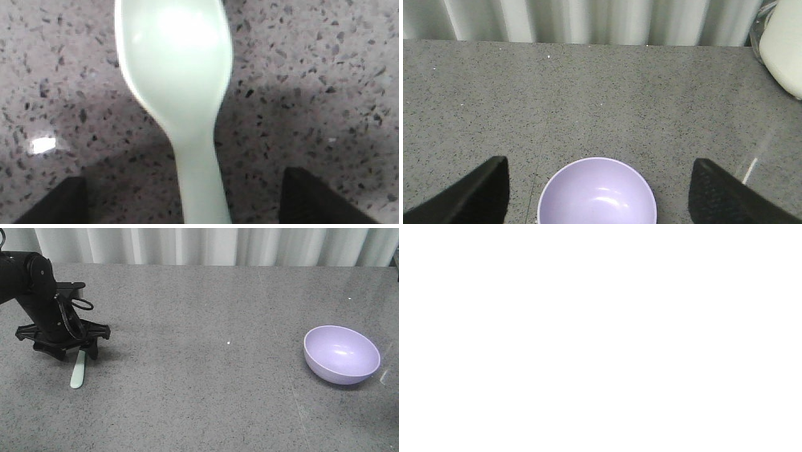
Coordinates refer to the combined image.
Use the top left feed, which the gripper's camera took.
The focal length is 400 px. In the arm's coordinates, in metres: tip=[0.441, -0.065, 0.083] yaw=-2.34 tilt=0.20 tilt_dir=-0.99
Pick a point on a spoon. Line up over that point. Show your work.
Spoon: pixel (176, 67)
Going straight down, the gripper lands at: (181, 196)
Error right in the picture ≈ -0.002 m
Error up in the picture ≈ 0.040 m
Picture right, in the arm's axes = (cos(yaw), sin(yaw)) = (cos(-2.34), sin(-2.34)) = (-0.696, -0.718)
Picture up, in the arm's axes = (-sin(yaw), cos(yaw)) = (0.718, -0.696)
Move = error right * picture right + error up * picture up = -0.002 * (-0.696, -0.718) + 0.040 * (0.718, -0.696) = (0.030, -0.026) m
Target = tip + move = (0.441, -0.065) + (0.030, -0.026) = (0.471, -0.091) m
Distance to move = sqrt(0.030^2 + (-0.026)^2) = 0.040 m
Lined up already (within 0.02 m)? 0.040 >= 0.02, so no
